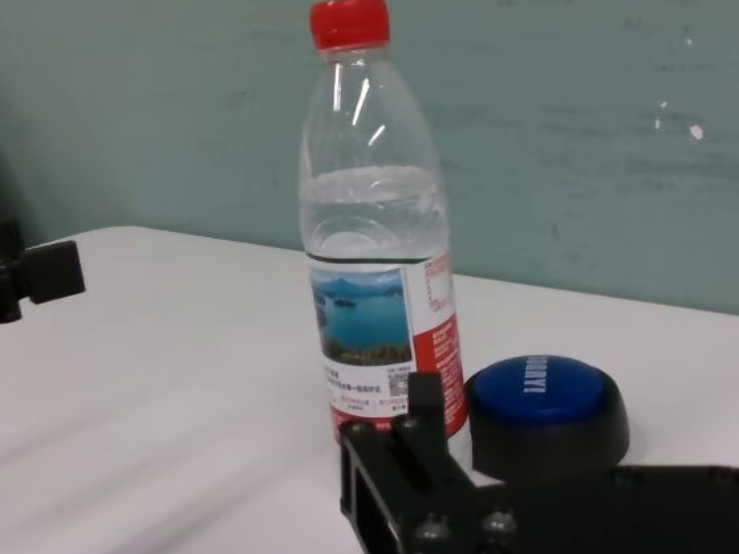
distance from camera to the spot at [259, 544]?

14.2 in.

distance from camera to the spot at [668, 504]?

4.4 in.

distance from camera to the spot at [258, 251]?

32.8 in.

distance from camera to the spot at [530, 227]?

24.8 in.

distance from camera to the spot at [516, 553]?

4.0 in.

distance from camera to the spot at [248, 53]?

30.7 in.

